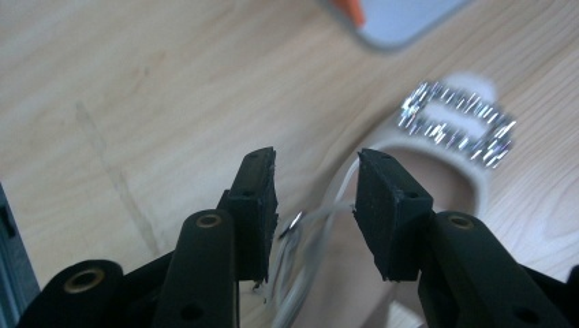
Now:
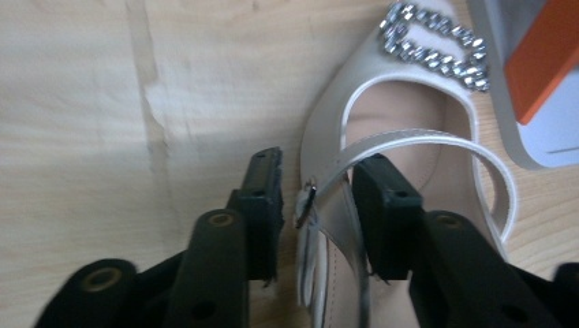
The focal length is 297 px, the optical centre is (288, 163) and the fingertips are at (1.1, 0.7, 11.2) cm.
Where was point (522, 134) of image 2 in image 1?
[368, 33]
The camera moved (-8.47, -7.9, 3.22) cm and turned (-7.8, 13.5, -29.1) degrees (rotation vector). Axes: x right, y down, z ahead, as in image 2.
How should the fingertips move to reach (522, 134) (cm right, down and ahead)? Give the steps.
In image 1: (368, 33)
Lens distortion: small
Corrected for the turn = (368, 33) rotated by (7.8, -13.5, 29.1) degrees = (364, 32)
Disparity in x = 364 - 522 = -158 px
Pixels from centre = 364 - 288 = 76 px
Depth = (focal length * move right - pixels from centre * move ahead) / disparity = (297 * (-8.47) - 76 * 3.22) / (-158) = (-2515.59 - 244.72) / (-158) = -2760.31 / (-158) = 17.5 cm
Right of the camera: about 14.0 cm
Down from the camera: about -1.7 cm
From the fingertips = (right, down, depth) - fingertips = (14.0, -1.7, 17.5) - (1.1, 0.7, 11.2) = (12.9, -2.4, 6.3) cm
Between the fingers? no
